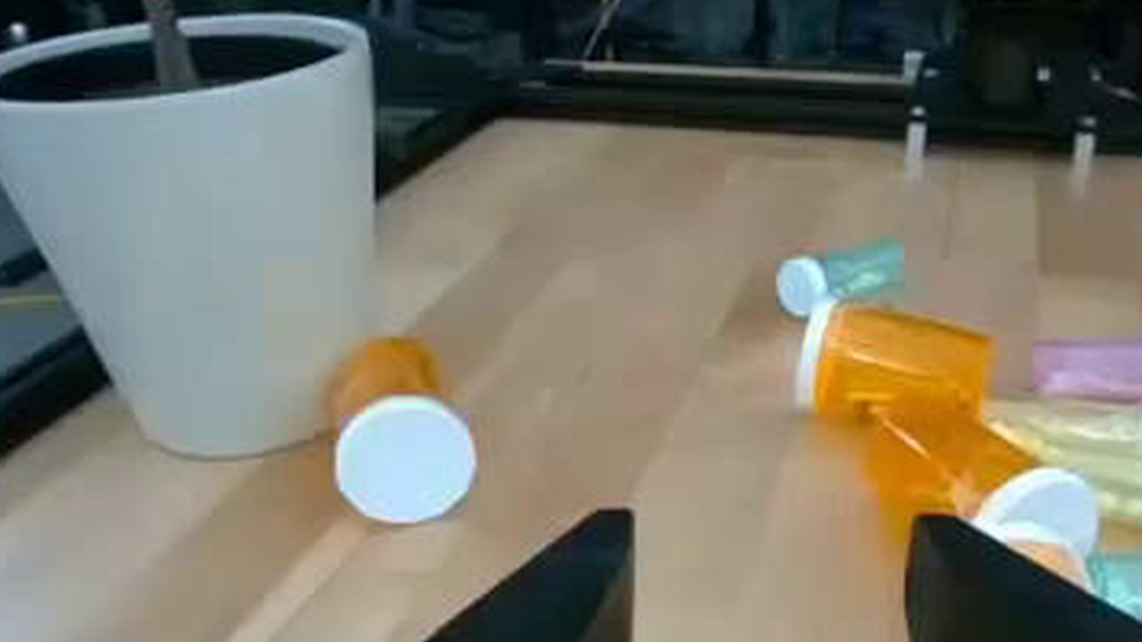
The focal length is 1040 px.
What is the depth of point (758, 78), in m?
0.82
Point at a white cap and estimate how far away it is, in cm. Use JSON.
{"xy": [405, 441], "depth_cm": 34.4}
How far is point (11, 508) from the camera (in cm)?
36.7
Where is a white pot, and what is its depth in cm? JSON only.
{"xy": [194, 197], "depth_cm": 33.1}
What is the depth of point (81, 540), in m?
0.35
